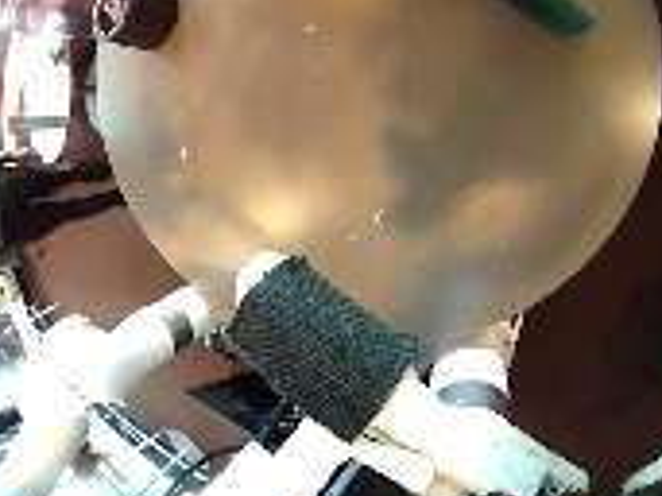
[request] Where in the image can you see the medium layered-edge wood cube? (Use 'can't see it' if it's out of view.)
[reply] can't see it
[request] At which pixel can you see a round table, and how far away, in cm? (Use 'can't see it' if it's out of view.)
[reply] (389, 114), 28.7 cm
